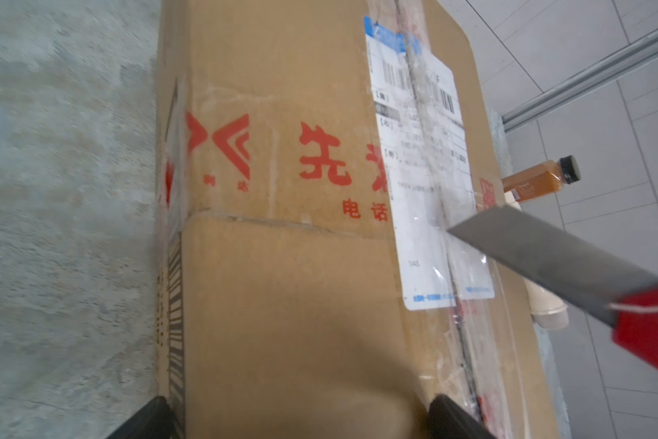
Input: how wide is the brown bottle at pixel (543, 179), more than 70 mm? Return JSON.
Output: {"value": false}
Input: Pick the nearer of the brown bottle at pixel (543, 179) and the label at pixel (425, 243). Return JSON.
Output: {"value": "label"}
